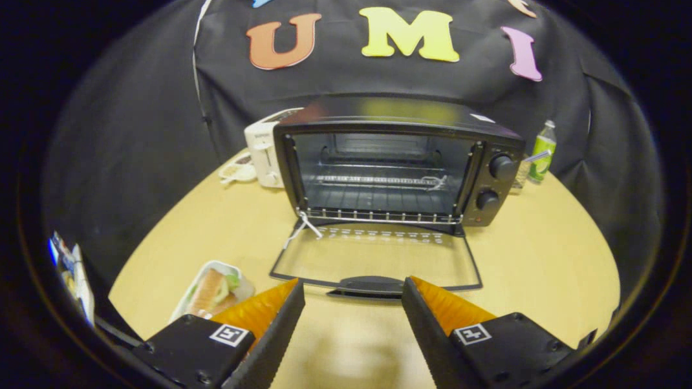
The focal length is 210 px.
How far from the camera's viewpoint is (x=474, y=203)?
0.26 m

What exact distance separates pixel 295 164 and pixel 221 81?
2.454 ft

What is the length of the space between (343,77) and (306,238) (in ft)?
2.06

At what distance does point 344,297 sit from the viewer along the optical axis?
22.6cm

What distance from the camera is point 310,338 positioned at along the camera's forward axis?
0.585 ft

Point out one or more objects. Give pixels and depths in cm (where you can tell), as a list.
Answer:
- black toaster oven (398, 159)
- wooden table (544, 256)
- wire rack (381, 214)
- green bottle (542, 151)
- white tie (304, 218)
- door handle (367, 286): 22.4 cm

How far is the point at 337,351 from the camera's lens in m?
0.16

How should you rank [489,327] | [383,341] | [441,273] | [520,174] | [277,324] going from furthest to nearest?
[520,174] → [441,273] → [383,341] → [277,324] → [489,327]

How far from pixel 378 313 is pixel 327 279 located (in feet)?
0.28

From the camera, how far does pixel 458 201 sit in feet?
0.87

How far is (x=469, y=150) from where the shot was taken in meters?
0.22

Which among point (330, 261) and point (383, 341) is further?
point (330, 261)

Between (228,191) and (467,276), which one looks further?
(228,191)

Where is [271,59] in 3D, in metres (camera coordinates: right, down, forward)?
(-0.283, -0.579, 0.576)

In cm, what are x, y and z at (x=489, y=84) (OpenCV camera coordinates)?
(52.3, -47.9, 52.3)

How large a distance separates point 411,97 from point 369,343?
76.6 centimetres

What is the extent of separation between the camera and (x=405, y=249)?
0.28 m

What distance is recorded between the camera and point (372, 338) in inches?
6.90
